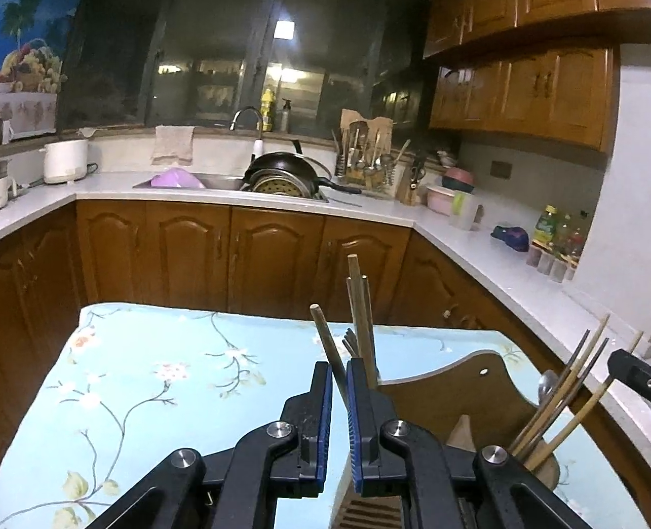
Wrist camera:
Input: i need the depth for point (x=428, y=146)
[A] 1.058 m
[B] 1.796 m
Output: B
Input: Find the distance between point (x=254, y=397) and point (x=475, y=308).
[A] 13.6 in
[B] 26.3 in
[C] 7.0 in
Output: B
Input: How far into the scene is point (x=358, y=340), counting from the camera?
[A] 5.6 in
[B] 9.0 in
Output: A
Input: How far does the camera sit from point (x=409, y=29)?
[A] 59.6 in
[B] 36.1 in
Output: A
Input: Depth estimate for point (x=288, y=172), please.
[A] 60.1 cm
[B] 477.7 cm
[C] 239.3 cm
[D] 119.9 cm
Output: D
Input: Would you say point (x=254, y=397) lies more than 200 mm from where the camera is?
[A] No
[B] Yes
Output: B
